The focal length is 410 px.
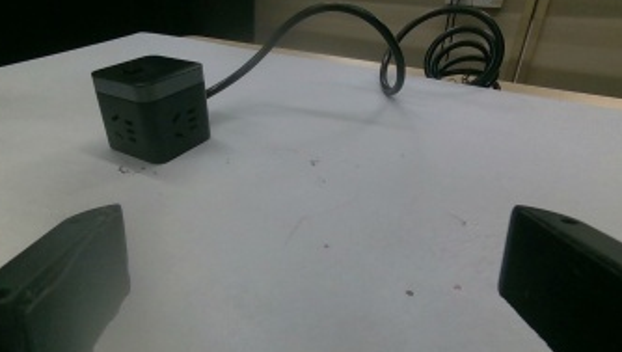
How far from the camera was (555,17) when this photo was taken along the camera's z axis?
127.1cm

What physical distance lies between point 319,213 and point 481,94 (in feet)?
0.795

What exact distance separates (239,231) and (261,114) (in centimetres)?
16.0

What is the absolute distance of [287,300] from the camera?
172 millimetres

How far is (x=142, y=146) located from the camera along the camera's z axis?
26.6 centimetres

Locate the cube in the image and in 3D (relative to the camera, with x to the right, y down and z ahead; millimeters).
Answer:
(151, 108), at (-101, -43, 251)

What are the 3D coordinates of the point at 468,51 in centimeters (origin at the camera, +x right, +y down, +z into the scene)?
(17.1, -13.6, 46.3)

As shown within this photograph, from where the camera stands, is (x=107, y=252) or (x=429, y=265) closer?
(x=107, y=252)

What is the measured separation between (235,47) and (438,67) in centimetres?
26.0

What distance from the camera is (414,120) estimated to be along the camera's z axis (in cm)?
33.8

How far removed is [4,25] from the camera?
2.780 feet

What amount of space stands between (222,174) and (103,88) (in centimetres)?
9.8

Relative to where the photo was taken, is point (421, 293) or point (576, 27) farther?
point (576, 27)

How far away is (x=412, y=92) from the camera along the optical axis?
393 mm

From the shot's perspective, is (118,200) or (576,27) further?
(576,27)

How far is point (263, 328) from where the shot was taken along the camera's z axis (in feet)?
0.520

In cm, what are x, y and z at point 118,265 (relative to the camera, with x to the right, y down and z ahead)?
(-4.0, 1.8, 8.0)

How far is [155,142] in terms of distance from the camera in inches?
10.34
